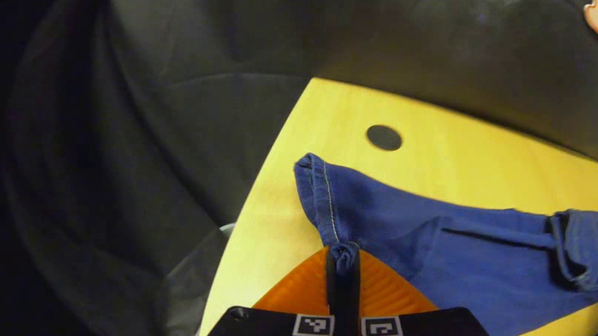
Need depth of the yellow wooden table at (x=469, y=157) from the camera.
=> 0.285 m
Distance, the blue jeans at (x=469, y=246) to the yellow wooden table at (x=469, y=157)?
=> 0.172 m
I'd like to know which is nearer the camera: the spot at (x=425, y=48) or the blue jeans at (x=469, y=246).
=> The blue jeans at (x=469, y=246)
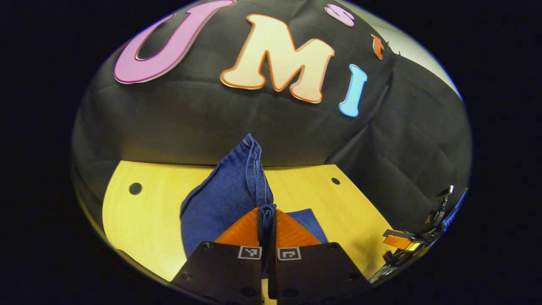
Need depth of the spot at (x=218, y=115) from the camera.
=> 0.325 m
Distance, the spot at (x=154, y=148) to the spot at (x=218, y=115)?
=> 0.251 m
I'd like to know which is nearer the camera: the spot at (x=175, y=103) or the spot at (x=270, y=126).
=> The spot at (x=175, y=103)
